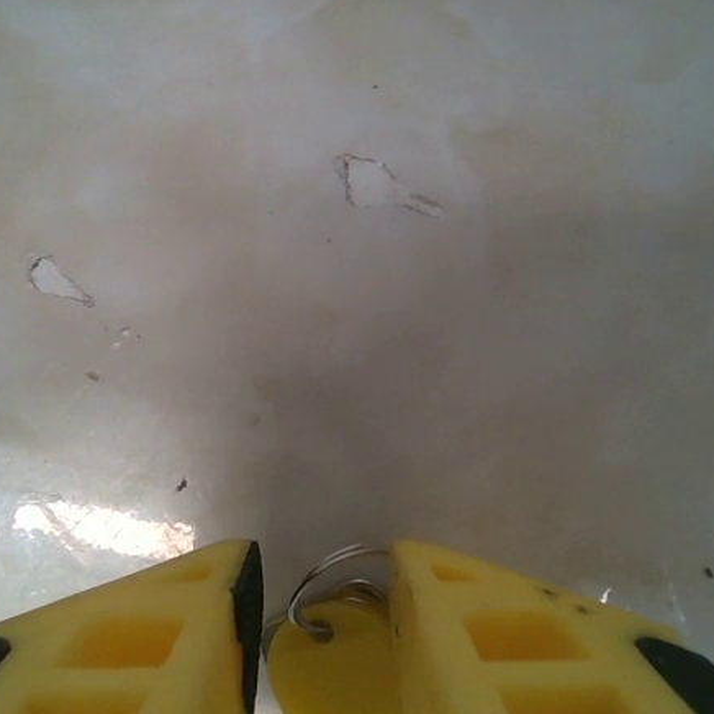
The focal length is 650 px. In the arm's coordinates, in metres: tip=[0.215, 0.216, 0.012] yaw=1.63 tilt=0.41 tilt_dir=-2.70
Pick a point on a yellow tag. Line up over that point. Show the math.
Yellow tag: at (346, 673)
Going straight down, the gripper lands at: (329, 554)
Offset right in the picture: about 0.003 m
Offset up in the picture: about -0.017 m
Picture right, in the arm's axes = (cos(yaw), sin(yaw)) = (cos(1.63), sin(1.63)) = (-0.059, 0.998)
Picture up, in the arm's axes = (-sin(yaw), cos(yaw)) = (-0.998, -0.059)
Move = offset right * picture right + offset up * picture up = 0.003 * (-0.059, 0.998) + (-0.017) * (-0.998, -0.059) = (0.017, 0.004) m
New position = tip + move = (0.215, 0.216) + (0.017, 0.004) = (0.232, 0.220) m
Length of the move = sqrt(0.017^2 + 0.004^2) = 0.017 m
Already lined up (within 0.02 m)? 0.017 < 0.02, so yes
